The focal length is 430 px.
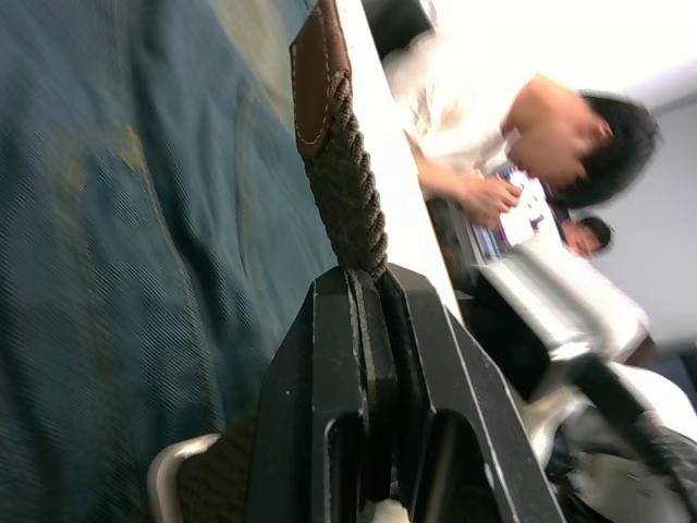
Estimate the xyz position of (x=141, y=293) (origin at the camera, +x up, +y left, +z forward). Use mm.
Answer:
(-12, 72, 149)

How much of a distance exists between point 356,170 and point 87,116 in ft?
0.44

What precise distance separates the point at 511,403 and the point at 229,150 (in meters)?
0.21

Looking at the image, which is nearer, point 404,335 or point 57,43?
point 404,335

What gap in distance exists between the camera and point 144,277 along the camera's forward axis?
15.2 cm

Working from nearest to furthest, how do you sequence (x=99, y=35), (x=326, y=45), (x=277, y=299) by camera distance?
(x=326, y=45) < (x=99, y=35) < (x=277, y=299)

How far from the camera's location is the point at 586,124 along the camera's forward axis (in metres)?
0.92

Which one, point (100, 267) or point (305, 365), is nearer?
point (305, 365)

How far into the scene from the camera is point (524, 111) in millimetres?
947

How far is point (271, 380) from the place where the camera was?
6.2 cm

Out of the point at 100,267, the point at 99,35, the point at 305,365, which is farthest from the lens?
the point at 99,35

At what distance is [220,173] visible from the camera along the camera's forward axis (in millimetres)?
223

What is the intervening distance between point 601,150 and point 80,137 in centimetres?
102.4

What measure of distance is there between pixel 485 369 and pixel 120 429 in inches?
4.36

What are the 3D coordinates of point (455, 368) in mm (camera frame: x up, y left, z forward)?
(-16, -16, 62)

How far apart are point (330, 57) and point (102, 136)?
0.12m

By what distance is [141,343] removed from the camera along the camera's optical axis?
0.460ft

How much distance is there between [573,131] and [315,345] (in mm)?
1041

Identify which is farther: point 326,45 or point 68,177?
point 68,177

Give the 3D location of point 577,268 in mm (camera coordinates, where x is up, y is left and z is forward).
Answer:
(-3, -73, 135)

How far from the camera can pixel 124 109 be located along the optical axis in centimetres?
17.8

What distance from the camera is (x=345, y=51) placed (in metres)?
0.09

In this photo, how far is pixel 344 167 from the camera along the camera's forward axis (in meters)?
0.08
